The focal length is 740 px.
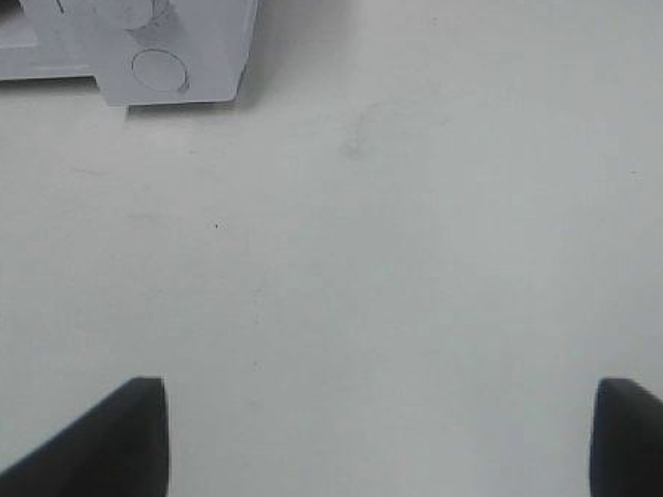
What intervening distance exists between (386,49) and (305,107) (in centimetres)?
8.6

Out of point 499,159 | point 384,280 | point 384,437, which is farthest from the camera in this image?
point 499,159

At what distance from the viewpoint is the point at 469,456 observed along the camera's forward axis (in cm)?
35.5

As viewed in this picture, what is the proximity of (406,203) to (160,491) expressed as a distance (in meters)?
0.360

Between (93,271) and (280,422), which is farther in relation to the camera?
(93,271)

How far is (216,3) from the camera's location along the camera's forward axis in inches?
18.70

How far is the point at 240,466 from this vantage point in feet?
1.206

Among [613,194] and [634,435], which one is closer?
[634,435]

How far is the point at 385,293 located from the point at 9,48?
310 millimetres

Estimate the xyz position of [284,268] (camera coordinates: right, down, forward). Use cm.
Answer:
(-2.8, 1.2, 44.3)

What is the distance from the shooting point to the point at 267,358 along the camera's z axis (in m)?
0.405

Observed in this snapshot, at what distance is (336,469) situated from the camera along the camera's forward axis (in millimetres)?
360

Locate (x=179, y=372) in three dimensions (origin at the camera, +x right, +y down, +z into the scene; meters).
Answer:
(-0.081, 0.066, 0.406)

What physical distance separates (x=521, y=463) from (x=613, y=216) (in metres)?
0.170

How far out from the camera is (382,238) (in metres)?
0.447

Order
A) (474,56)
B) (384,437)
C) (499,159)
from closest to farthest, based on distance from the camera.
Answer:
(384,437) → (499,159) → (474,56)

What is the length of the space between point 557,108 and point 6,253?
1.220 ft

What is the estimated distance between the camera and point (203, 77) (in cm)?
50.9

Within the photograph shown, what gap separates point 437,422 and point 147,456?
27.6 centimetres

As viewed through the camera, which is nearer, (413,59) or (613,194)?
(613,194)

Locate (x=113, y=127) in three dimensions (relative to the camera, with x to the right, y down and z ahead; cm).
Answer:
(-15.6, -8.7, 54.3)

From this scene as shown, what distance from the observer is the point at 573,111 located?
0.500 m

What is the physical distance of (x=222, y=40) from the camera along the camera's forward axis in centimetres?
48.6
